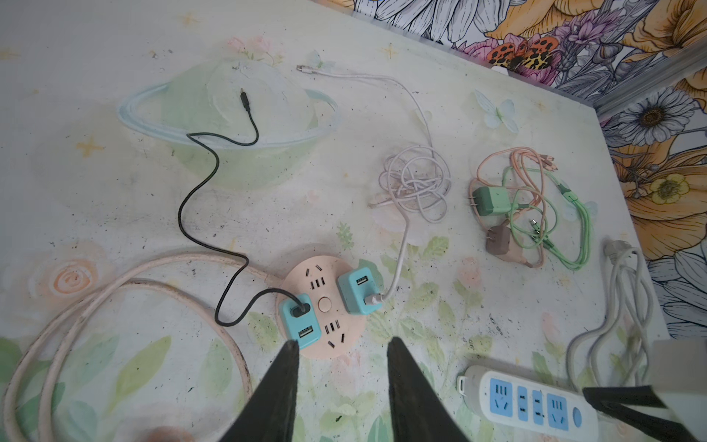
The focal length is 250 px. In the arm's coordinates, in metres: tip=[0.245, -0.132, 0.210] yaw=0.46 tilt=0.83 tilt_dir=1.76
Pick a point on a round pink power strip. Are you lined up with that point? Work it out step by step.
Round pink power strip: at (315, 273)
Going straight down, the gripper lands at: (304, 325)
Error right in the image: about 0.016 m
Error up in the image: about 0.047 m
Image right, in the arm's axes = (cos(yaw), sin(yaw)) = (cos(0.46), sin(0.46)) = (0.896, 0.444)
Image up, in the arm's axes = (-sin(yaw), cos(yaw)) = (-0.444, 0.896)
Move = error right * image right + error up * image up = 0.016 * (0.896, 0.444) + 0.047 * (-0.444, 0.896) = (-0.007, 0.049) m
Goal = tip + move = (0.245, -0.132) + (-0.007, 0.049) = (0.238, -0.083) m
Length of the move = sqrt((-0.007)^2 + 0.049^2) = 0.049 m
Lined up (within 0.02 m)? 0.049 >= 0.02, so no
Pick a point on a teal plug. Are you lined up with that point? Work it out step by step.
Teal plug: at (357, 284)
Going straight down, the gripper lands at: (304, 325)
Error right in the image: about 0.050 m
Error up in the image: about 0.033 m
Image right, in the arm's axes = (cos(yaw), sin(yaw)) = (cos(0.46), sin(0.46)) = (0.896, 0.444)
Image up, in the arm's axes = (-sin(yaw), cos(yaw)) = (-0.444, 0.896)
Move = error right * image right + error up * image up = 0.050 * (0.896, 0.444) + 0.033 * (-0.444, 0.896) = (0.030, 0.052) m
Goal = tip + move = (0.245, -0.132) + (0.030, 0.052) = (0.275, -0.080) m
Length of the move = sqrt(0.030^2 + 0.052^2) = 0.060 m
Lined up (within 0.02 m)? 0.060 >= 0.02, so no
